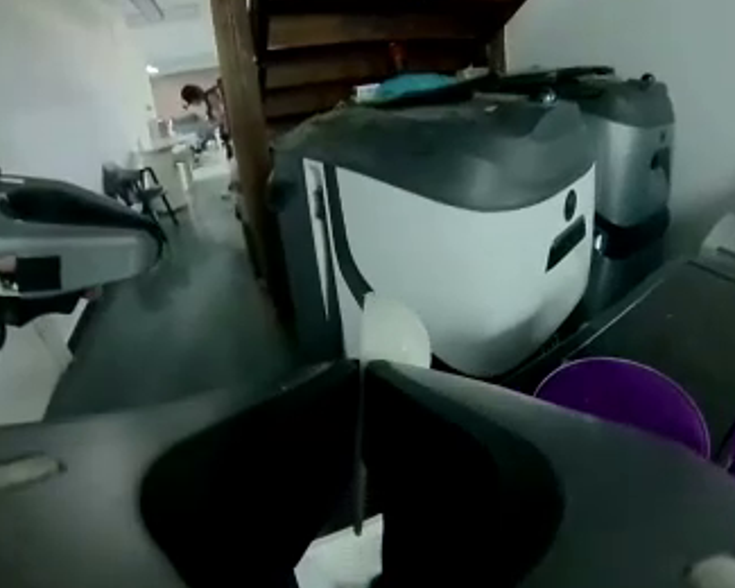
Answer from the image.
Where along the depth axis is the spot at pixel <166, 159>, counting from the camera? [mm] Estimated at 3181 millimetres.
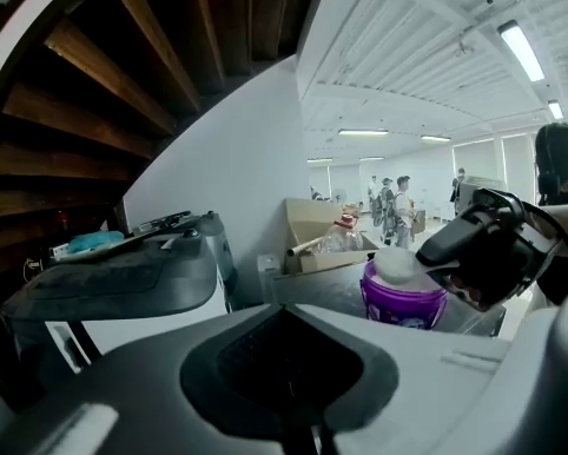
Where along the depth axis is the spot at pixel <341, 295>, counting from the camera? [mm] Estimated at 526 millimetres.
